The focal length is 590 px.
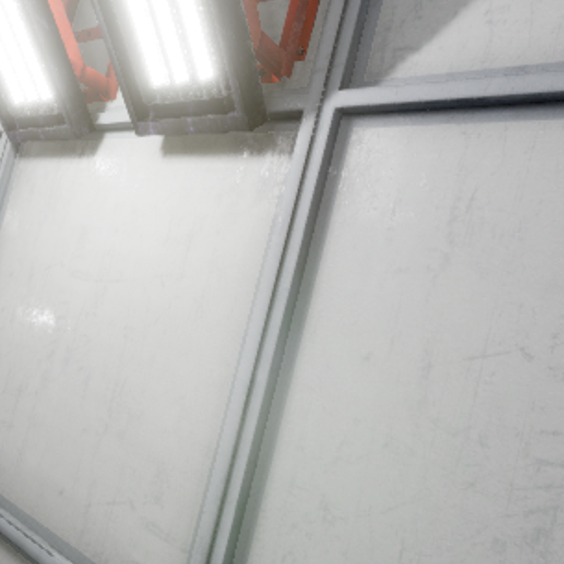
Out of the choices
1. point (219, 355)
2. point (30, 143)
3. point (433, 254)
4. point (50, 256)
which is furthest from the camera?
point (30, 143)

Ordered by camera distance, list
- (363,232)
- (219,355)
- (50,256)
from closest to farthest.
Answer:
(363,232)
(219,355)
(50,256)

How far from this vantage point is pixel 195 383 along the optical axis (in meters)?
2.09

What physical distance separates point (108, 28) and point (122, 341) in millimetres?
1200

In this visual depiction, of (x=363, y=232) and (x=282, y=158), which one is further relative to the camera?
(x=282, y=158)

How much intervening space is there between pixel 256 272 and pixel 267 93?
0.69 m

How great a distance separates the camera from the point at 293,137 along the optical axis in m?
2.11

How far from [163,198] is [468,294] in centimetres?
129

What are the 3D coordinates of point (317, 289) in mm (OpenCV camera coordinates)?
(101, 25, 1920)

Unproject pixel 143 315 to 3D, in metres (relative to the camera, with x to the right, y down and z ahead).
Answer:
(-0.56, 0.13, 2.31)

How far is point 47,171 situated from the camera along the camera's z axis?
9.61 feet

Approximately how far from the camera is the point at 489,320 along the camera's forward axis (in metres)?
1.63

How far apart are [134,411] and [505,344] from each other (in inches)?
52.9

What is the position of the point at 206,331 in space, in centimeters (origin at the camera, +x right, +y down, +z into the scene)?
(-28, 18, 212)

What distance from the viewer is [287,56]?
2.15 meters

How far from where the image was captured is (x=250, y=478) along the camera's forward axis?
1869 millimetres

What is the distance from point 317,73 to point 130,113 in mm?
771

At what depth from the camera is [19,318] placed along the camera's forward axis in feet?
9.09

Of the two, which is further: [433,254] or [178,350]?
[178,350]

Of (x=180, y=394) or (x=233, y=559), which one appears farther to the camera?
(x=180, y=394)

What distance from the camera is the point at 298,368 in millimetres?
1888

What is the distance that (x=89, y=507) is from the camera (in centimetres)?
223

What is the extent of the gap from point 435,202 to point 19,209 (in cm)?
220
